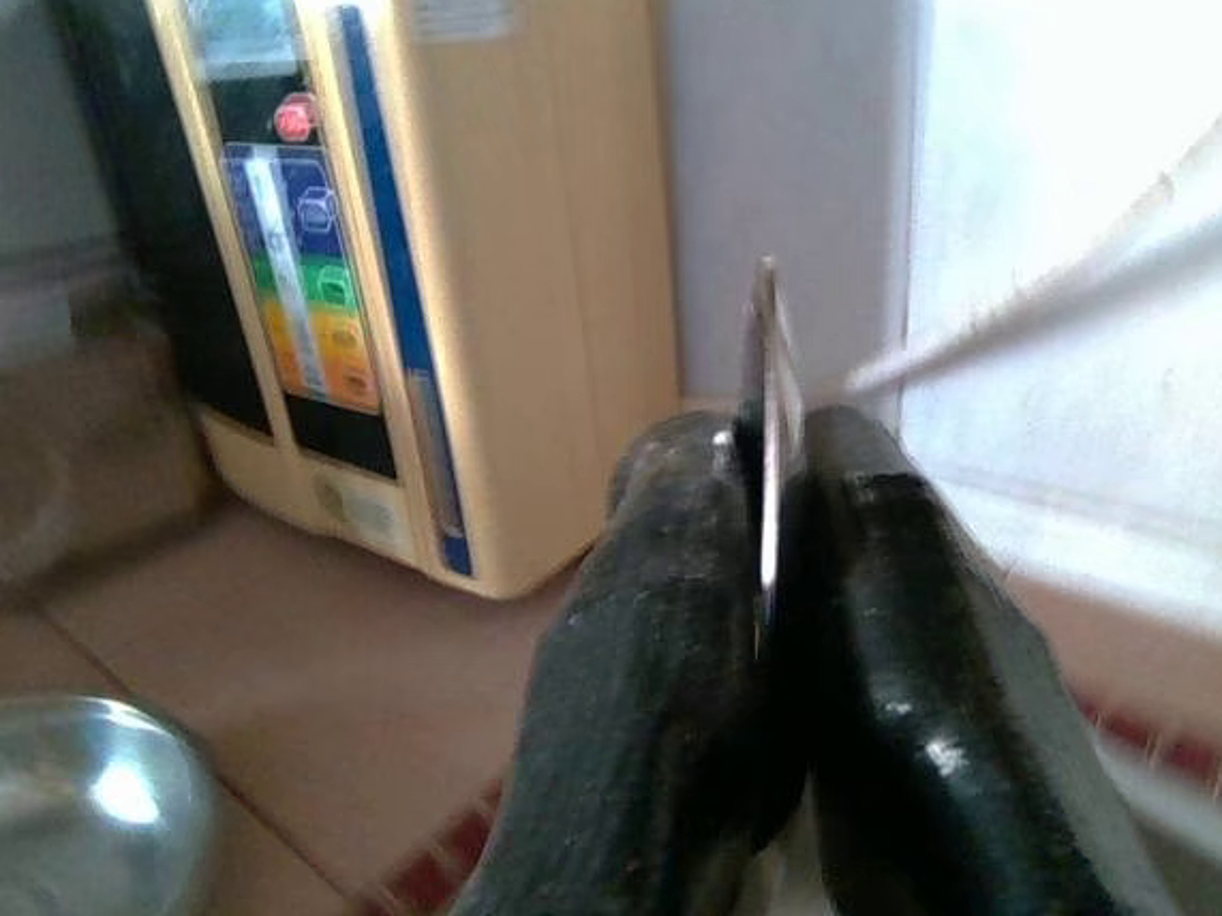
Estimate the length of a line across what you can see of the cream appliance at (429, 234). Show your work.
True size ≈ 19.1 cm
Endpoints: (219, 251), (665, 216)
Apparent size = √((665 − 219)² + (251 − 216)²) = 447 px
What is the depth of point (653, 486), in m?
0.072
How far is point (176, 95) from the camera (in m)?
0.332
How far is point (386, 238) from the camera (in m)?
0.294
